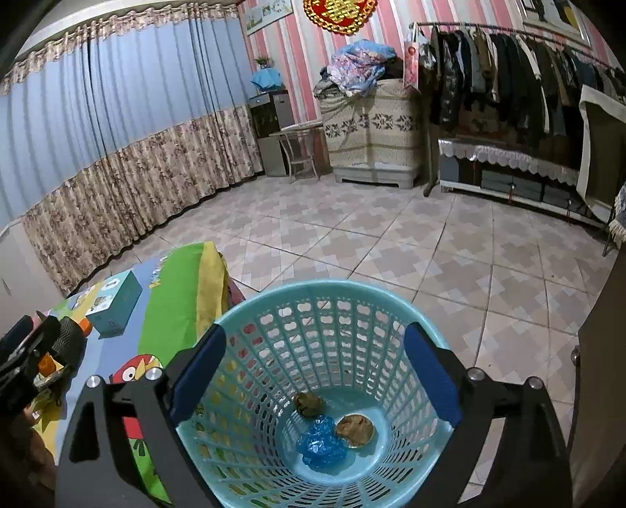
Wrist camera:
[request] i need the depth for the surface at x=367, y=158
[reply] The surface at x=367, y=158 appears at a camera distance of 1.77m.
[request] i need the depth for the surface at x=397, y=160
[reply] The surface at x=397, y=160 appears at a camera distance of 1.64m.
[request] i need the depth for the crumpled brown paper seen at x=354, y=428
[reply] The crumpled brown paper seen at x=354, y=428 appears at a camera distance of 0.28m.
[request] i need the depth for the surface at x=346, y=173
[reply] The surface at x=346, y=173 appears at a camera distance of 2.00m.
[request] i need the depth for the blue wrapper seen at x=323, y=446
[reply] The blue wrapper seen at x=323, y=446 appears at a camera distance of 0.27m.
[request] i need the depth for the surface at x=117, y=222
[reply] The surface at x=117, y=222 appears at a camera distance of 1.74m.
[request] How far is the surface at x=269, y=99 from where the picture was taken?
[reply] As far as I can tell, the surface at x=269, y=99 is 2.18m from the camera.
[request] How far away from the viewer does the surface at x=374, y=152 sit?
[reply] From the lens, the surface at x=374, y=152 is about 1.71m away.
